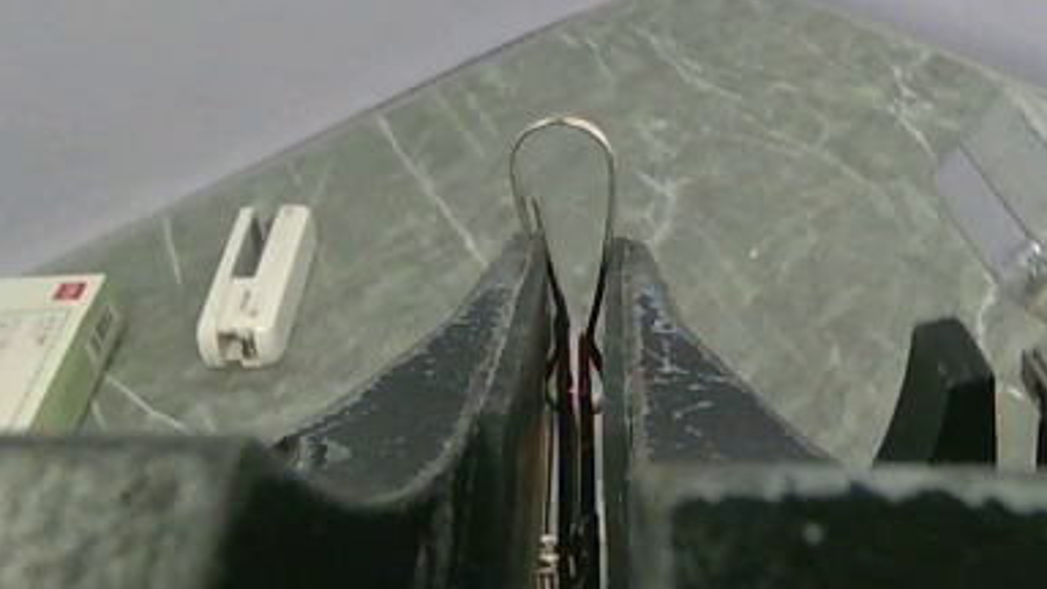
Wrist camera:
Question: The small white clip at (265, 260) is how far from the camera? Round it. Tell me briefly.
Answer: In camera coordinates, the small white clip at (265, 260) has a depth of 22 inches.

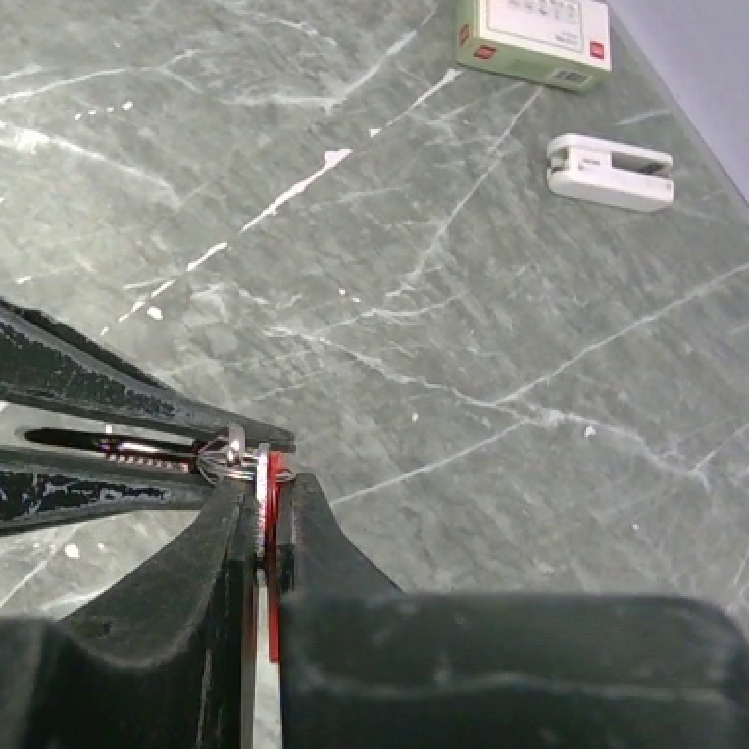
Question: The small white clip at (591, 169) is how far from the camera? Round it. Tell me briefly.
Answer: In camera coordinates, the small white clip at (591, 169) has a depth of 22 inches.

